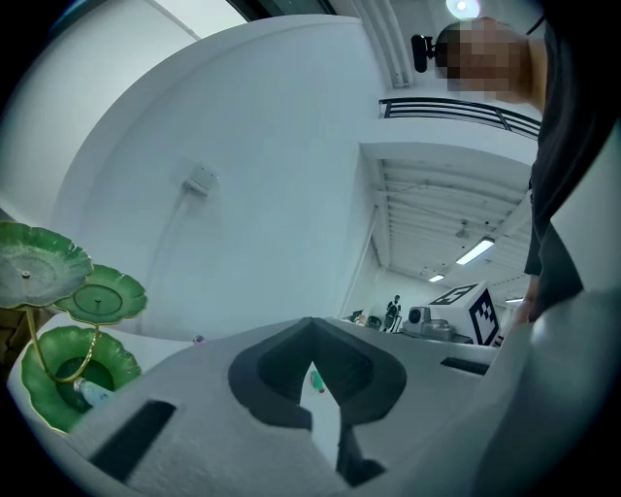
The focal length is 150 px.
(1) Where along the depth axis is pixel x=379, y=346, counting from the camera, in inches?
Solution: 2.3 inches
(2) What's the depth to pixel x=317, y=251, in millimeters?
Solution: 1062 millimeters
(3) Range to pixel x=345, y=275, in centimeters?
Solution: 171.2 centimeters
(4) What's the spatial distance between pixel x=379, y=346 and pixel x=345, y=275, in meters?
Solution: 1.730 meters
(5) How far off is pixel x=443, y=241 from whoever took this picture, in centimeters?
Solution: 237.8 centimeters
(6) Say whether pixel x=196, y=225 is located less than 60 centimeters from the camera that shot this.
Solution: yes
